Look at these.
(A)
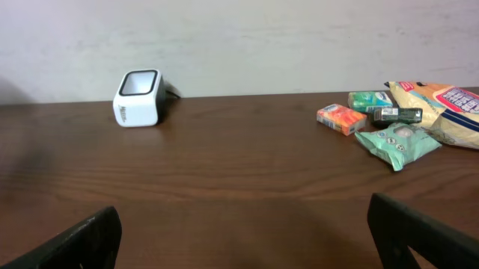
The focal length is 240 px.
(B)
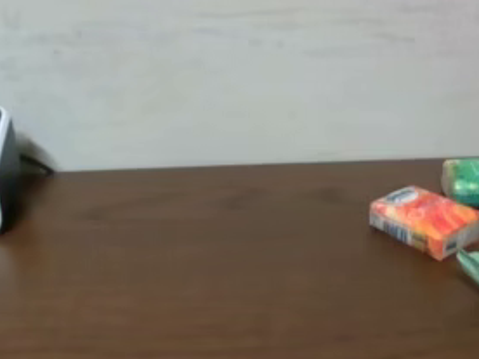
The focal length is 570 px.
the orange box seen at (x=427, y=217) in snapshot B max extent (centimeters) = 8.2
